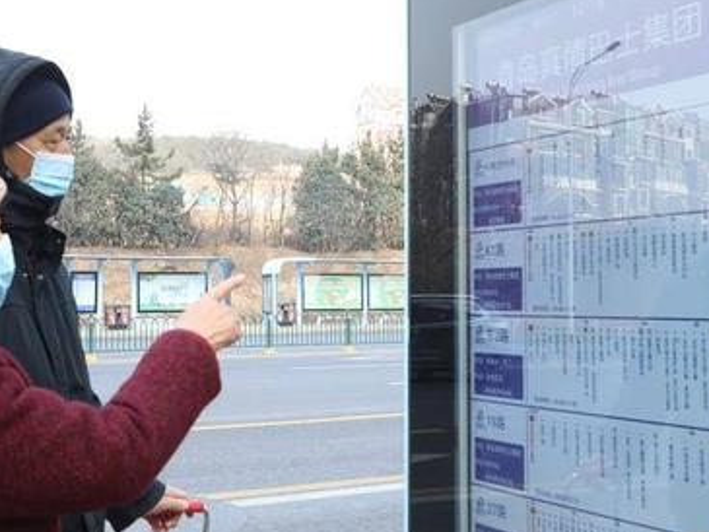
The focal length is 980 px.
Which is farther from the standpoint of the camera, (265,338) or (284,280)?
(284,280)

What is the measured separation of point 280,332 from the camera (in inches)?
1001

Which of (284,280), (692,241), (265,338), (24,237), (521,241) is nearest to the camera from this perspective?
(692,241)

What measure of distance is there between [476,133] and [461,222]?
0.16 metres

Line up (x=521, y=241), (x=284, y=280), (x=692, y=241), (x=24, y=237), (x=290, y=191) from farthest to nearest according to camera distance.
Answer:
1. (x=290, y=191)
2. (x=284, y=280)
3. (x=24, y=237)
4. (x=521, y=241)
5. (x=692, y=241)

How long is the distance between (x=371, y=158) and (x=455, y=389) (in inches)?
1589

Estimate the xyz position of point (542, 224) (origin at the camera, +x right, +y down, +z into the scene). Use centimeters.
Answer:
(30, -7, 157)

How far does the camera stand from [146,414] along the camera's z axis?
131 centimetres

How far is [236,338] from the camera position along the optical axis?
1.48 m

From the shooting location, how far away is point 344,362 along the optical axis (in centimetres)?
1866

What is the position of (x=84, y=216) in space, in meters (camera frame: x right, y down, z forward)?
(-9.97, -1.83, 35.82)

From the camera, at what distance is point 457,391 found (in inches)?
68.3

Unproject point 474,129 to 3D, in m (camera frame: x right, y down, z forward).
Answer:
(0.21, -0.24, 1.74)

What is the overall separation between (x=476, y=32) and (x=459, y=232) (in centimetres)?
36

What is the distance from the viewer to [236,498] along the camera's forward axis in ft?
23.2

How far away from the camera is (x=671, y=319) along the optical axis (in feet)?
4.35

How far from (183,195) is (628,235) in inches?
1497

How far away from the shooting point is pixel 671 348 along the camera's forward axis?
1327mm

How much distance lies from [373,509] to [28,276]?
5.13m

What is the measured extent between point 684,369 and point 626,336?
11 centimetres

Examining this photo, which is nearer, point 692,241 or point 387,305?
point 692,241

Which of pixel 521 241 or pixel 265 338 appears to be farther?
pixel 265 338

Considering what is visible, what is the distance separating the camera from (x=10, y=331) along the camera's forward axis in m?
1.91
